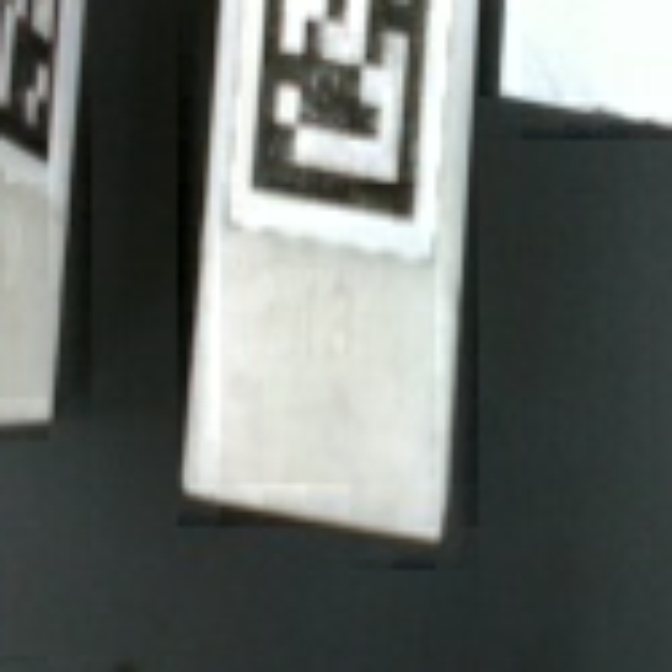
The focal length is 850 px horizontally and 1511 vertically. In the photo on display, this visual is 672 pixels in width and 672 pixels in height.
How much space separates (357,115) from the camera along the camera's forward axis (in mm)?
102

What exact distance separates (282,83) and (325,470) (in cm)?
2.7

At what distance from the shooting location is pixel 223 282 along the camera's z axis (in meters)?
0.10

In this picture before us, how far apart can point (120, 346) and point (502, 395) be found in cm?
5.9

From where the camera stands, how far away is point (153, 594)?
135 millimetres

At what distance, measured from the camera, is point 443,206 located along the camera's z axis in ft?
0.33

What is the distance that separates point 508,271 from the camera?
12.8cm

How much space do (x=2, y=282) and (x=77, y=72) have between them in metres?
0.03

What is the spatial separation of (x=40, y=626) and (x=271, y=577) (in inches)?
1.41

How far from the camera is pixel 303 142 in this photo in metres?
0.10

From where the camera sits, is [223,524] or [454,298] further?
[223,524]

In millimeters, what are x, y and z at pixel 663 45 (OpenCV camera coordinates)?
(50, -25, 125)

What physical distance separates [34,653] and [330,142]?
7.0cm

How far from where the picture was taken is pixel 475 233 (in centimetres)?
12.9

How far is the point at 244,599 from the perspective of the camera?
13.3 centimetres

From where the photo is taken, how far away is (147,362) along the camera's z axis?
5.37 inches

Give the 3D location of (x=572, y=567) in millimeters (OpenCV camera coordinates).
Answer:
(36, 20, 125)

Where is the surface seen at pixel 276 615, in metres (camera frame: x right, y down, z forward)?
(-0.009, 0.024, 0.132)

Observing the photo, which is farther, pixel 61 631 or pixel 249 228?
pixel 61 631

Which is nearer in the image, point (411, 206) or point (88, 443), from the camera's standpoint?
point (411, 206)
